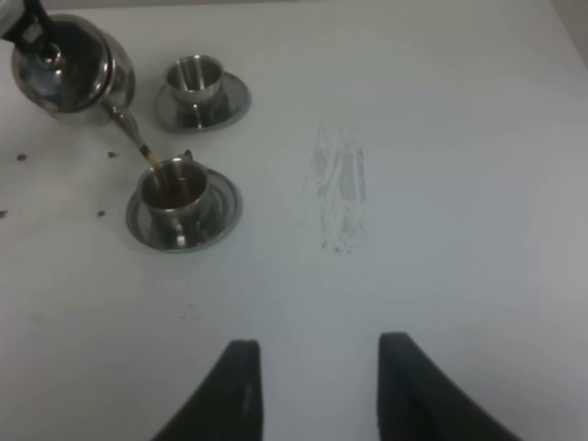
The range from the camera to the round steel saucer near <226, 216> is 46 centimetres.
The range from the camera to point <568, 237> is 45 centimetres.
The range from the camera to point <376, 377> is 38 centimetres.
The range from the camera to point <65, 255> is 45 centimetres.
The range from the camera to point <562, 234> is 45 centimetres.
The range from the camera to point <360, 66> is 60 centimetres.
